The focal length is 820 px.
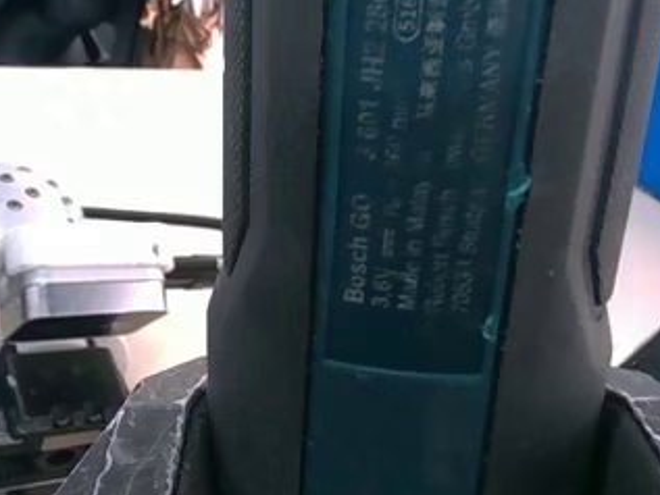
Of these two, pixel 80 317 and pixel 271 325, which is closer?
pixel 271 325

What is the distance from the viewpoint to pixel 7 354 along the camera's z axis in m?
0.251

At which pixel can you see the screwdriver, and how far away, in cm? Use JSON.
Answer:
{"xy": [425, 213], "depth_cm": 6.1}

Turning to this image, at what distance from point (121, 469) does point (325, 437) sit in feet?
0.056

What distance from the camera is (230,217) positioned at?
0.067 meters

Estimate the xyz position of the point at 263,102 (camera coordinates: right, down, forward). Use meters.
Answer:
(-0.005, -0.011, 0.062)

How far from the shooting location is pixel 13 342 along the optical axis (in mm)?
253

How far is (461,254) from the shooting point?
0.200ft

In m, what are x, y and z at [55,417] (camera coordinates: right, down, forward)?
(-0.082, 0.051, 0.242)

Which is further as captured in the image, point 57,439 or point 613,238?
point 57,439

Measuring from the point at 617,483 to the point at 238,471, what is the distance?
0.111 feet

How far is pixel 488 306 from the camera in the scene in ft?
0.203

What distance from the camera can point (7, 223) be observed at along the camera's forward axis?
28.1cm

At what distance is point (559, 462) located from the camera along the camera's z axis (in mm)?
70

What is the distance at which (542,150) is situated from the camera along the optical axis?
0.060 m

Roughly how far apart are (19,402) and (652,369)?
0.180 m
